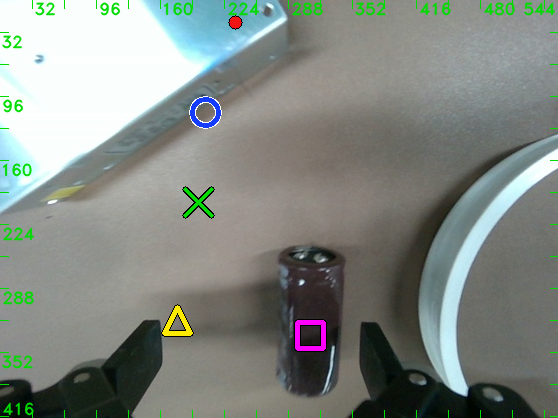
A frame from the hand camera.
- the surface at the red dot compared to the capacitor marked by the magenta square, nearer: surface at the red dot
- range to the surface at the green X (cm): 16.2
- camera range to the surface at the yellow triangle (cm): 17.3
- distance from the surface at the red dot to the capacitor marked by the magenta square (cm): 12.5
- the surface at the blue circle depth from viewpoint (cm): 15.4
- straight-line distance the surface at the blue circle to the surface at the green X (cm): 4.2
